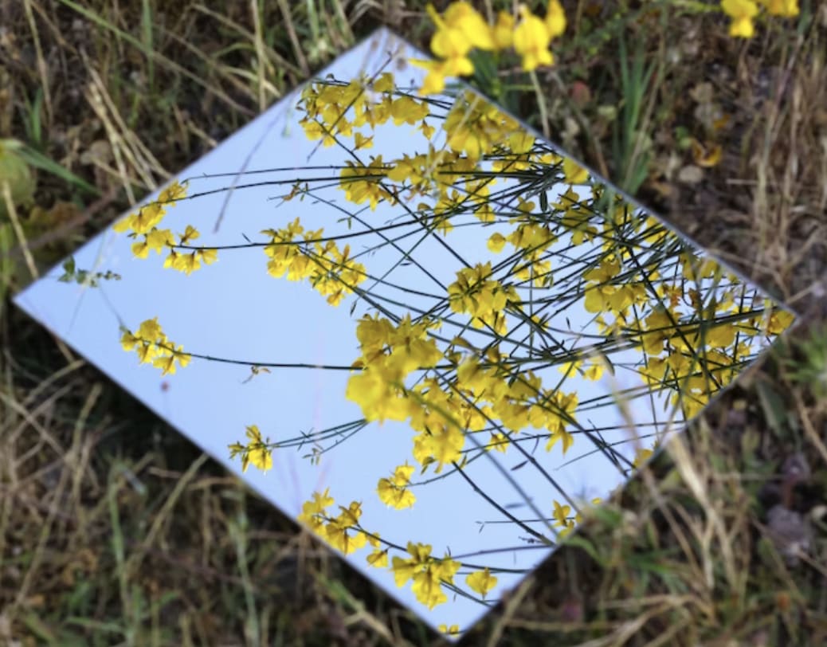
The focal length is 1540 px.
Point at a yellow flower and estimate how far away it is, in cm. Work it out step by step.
Pixel: (532, 41)
Endpoints: (524, 6), (536, 68)
Apparent size = √((536 − 524)² + (68 − 6)²) = 63 px
Real size ≈ 2.3 cm
Depth = focal length × real size ÷ apparent size = 1540 × 2.3 ÷ 63 = 56.2 cm
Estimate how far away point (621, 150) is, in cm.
61.1
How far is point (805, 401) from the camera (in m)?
0.59
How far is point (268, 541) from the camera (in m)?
0.58
